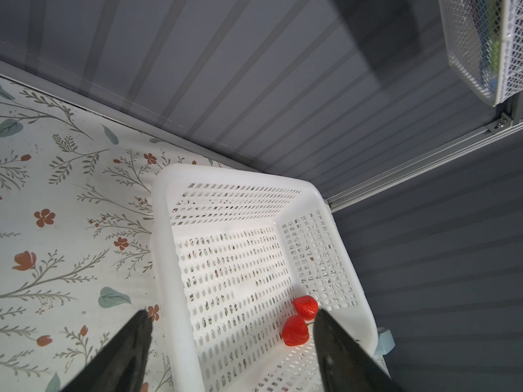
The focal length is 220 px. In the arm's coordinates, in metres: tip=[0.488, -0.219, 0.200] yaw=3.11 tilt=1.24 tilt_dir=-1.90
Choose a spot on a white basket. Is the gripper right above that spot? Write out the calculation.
White basket: pixel (249, 249)
Going straight down, the gripper lands at: (106, 350)
Offset right in the image ≈ 0.184 m
Offset up in the image ≈ 0.146 m
Image right, in the arm's axes = (cos(yaw), sin(yaw)) = (cos(3.11), sin(3.11)) = (-1.000, 0.032)
Image up, in the arm's axes = (-sin(yaw), cos(yaw)) = (-0.032, -1.000)
Move = offset right * image right + offset up * image up = 0.184 * (-1.000, 0.032) + 0.146 * (-0.032, -1.000) = (-0.189, -0.140) m
Target = tip + move = (0.488, -0.219) + (-0.189, -0.140) = (0.299, -0.359) m
Distance to move = sqrt((-0.189)^2 + (-0.140)^2) = 0.235 m
Lined up (within 0.02 m)? 0.235 >= 0.02, so no
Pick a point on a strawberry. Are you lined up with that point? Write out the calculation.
Strawberry: pixel (295, 334)
Going straight down, the gripper lands at: (106, 350)
Offset right in the image ≈ 0.258 m
Offset up in the image ≈ 0.031 m
Image right, in the arm's axes = (cos(yaw), sin(yaw)) = (cos(3.11), sin(3.11)) = (-1.000, 0.032)
Image up, in the arm's axes = (-sin(yaw), cos(yaw)) = (-0.032, -1.000)
Move = offset right * image right + offset up * image up = 0.258 * (-1.000, 0.032) + 0.031 * (-0.032, -1.000) = (-0.259, -0.023) m
Target = tip + move = (0.488, -0.219) + (-0.259, -0.023) = (0.229, -0.242) m
Distance to move = sqrt((-0.259)^2 + (-0.023)^2) = 0.260 m
Lined up (within 0.02 m)? 0.260 >= 0.02, so no
